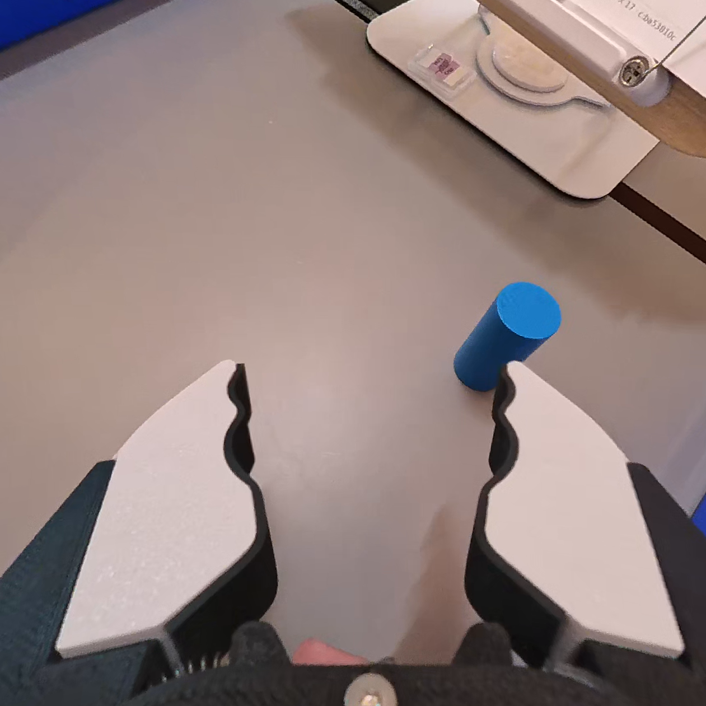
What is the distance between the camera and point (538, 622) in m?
0.06

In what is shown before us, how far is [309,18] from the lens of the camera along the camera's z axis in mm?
372

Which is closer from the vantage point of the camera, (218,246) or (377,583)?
(377,583)

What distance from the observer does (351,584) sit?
19.4cm

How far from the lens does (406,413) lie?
234mm

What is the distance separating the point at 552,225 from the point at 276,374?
21.1 cm

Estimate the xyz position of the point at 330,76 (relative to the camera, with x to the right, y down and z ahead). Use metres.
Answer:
(-0.015, -0.197, 0.346)

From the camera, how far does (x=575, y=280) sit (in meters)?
0.29

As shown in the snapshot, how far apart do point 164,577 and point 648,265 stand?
33.9 centimetres

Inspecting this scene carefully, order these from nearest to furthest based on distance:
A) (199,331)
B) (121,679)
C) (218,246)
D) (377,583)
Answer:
(121,679) → (377,583) → (199,331) → (218,246)

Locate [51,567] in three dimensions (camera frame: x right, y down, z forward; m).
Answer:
(-0.045, 0.033, 0.068)

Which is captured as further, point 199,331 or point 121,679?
point 199,331

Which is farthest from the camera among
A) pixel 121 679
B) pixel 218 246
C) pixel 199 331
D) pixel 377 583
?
pixel 218 246

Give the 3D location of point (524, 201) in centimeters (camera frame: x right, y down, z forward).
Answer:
(11.9, -10.2, 31.3)

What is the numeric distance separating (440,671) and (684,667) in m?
0.03

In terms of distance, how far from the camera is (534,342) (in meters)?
0.20

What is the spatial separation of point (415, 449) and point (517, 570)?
162 millimetres

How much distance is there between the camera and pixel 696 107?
0.21 metres

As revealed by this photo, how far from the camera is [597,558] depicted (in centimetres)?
6.6

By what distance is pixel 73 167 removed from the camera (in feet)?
0.92

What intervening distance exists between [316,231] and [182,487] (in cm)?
22.1

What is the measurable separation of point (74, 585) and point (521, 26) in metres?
0.30
